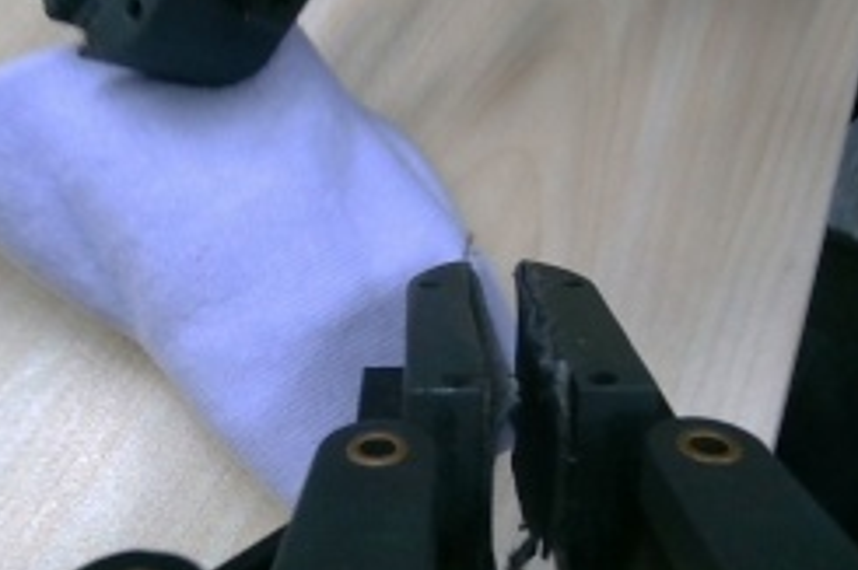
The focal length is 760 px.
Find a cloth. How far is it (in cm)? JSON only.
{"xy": [236, 215], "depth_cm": 10.4}
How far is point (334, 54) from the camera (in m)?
0.154
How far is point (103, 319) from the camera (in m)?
0.114
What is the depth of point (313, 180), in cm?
10.3
